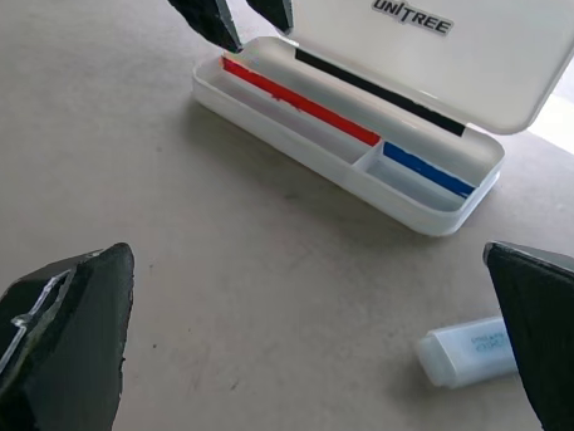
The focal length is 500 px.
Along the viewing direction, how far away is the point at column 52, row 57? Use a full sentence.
The camera's distance to the point at column 52, row 57 comes out to 35.0 cm.
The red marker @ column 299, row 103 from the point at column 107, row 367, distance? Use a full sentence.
The distance of the red marker @ column 299, row 103 from the point at column 107, row 367 is about 27.2 cm.
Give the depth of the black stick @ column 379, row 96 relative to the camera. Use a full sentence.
The distance between the lens and the black stick @ column 379, row 96 is 33.3 cm.
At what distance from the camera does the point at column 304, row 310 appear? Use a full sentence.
From the viewpoint of this photo, the point at column 304, row 310 is 22.2 cm away.
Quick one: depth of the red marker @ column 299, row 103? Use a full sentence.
The camera's distance to the red marker @ column 299, row 103 comes out to 33.0 cm.
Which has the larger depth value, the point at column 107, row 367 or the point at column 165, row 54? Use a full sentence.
From the camera's viewpoint, the farther of the point at column 107, row 367 and the point at column 165, row 54 is the point at column 165, row 54.
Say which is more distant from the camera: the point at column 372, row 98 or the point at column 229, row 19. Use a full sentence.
Looking at the point at column 372, row 98 and the point at column 229, row 19, the one further back is the point at column 372, row 98.
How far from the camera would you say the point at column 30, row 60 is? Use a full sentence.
Seen from the camera, the point at column 30, row 60 lies at a depth of 34.5 cm.
